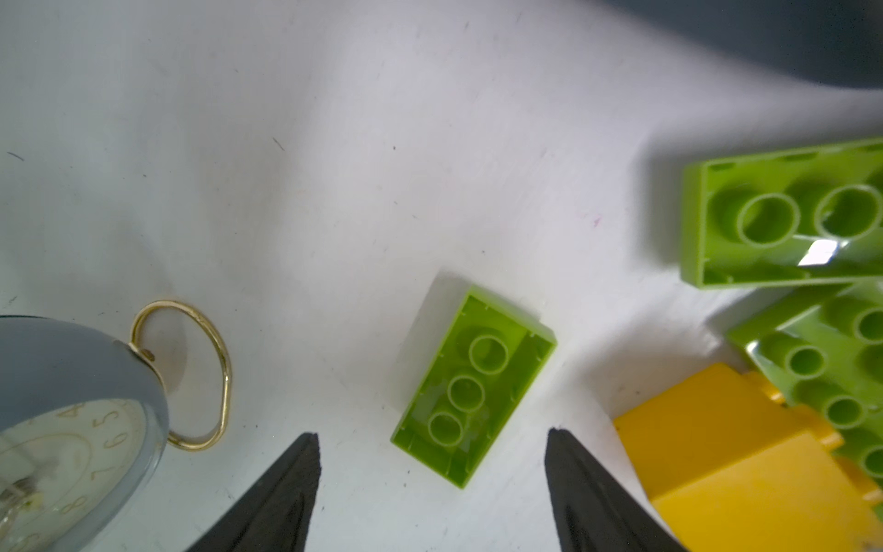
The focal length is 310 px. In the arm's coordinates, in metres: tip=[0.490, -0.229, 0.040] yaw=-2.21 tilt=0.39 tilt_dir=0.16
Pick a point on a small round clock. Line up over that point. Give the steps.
Small round clock: at (84, 409)
Going straight down, the gripper lands at: (446, 414)
Gap right in the image ≈ -0.116 m
Gap up in the image ≈ 0.005 m
Image right, in the arm's axes = (cos(yaw), sin(yaw)) = (cos(-2.21), sin(-2.21)) = (-0.597, -0.803)
Image up, in the arm's axes = (-sin(yaw), cos(yaw)) = (0.803, -0.597)
Move = gap right * image right + gap up * image up = -0.116 * (-0.597, -0.803) + 0.005 * (0.803, -0.597) = (0.073, 0.090) m
Goal = tip + move = (0.490, -0.229) + (0.073, 0.090) = (0.563, -0.139) m
Length of the move = sqrt(0.073^2 + 0.090^2) = 0.116 m
Lined up already (within 0.02 m)? 0.116 >= 0.02, so no
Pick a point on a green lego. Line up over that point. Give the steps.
Green lego: at (495, 349)
Going straight down, the gripper lands at: (446, 414)
Gap right in the image ≈ 0.016 m
Gap up in the image ≈ 0.024 m
Image right, in the arm's axes = (cos(yaw), sin(yaw)) = (cos(-2.21), sin(-2.21)) = (-0.597, -0.803)
Image up, in the arm's axes = (-sin(yaw), cos(yaw)) = (0.803, -0.597)
Move = gap right * image right + gap up * image up = 0.016 * (-0.597, -0.803) + 0.024 * (0.803, -0.597) = (0.010, -0.027) m
Goal = tip + move = (0.490, -0.229) + (0.010, -0.027) = (0.500, -0.256) m
Length of the move = sqrt(0.010^2 + (-0.027)^2) = 0.029 m
Lined up already (within 0.02 m)? 0.029 >= 0.02, so no
